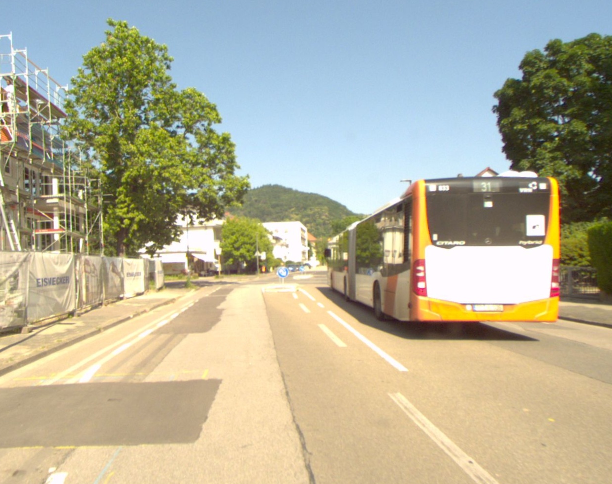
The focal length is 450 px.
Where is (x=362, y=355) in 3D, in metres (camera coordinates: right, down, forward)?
(0.87, 1.96, 7.90)

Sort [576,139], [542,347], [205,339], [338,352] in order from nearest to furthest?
[338,352]
[542,347]
[205,339]
[576,139]

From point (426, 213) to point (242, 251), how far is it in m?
55.6

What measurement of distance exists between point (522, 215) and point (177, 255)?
167 ft

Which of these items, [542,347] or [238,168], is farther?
[238,168]

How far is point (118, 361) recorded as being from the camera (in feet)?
25.4

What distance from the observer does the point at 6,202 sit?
58.7 ft

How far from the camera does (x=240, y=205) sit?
1244 inches

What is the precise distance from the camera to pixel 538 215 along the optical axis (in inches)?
319

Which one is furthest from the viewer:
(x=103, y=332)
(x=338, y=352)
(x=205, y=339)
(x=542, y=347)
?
(x=103, y=332)

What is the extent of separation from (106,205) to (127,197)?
2511 mm

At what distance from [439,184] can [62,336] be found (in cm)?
893

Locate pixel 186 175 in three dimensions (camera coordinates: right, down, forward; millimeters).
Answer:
(-7671, -4118, 27094)

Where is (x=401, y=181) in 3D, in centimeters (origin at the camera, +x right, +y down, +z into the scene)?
(478, -320, 2575)

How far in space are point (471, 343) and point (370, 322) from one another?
317cm

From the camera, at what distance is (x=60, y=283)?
11.9 metres

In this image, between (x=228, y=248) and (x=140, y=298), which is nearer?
(x=140, y=298)

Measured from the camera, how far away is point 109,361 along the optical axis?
7665 mm

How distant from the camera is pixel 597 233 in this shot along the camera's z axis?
1553 centimetres

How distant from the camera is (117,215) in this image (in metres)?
28.5

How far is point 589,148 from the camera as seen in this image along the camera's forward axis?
2889 centimetres

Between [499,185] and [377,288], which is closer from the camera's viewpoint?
[499,185]

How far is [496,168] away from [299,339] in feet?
160
